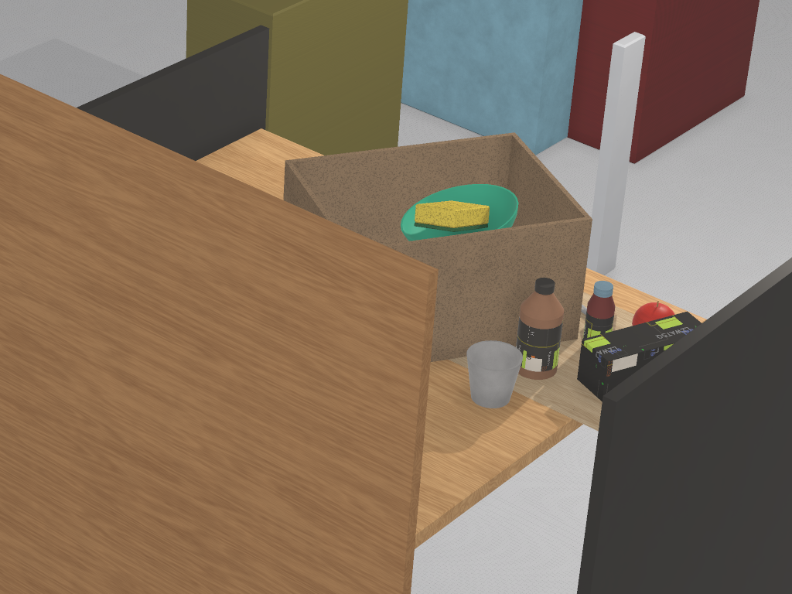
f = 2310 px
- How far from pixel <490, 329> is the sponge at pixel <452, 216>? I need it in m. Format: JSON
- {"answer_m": 0.2}
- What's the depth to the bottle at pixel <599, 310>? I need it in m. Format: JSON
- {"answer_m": 3.6}
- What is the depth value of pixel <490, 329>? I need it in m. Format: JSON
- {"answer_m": 3.6}
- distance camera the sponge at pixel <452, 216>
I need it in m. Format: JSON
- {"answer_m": 3.6}
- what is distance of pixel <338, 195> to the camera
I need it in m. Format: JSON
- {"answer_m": 3.7}
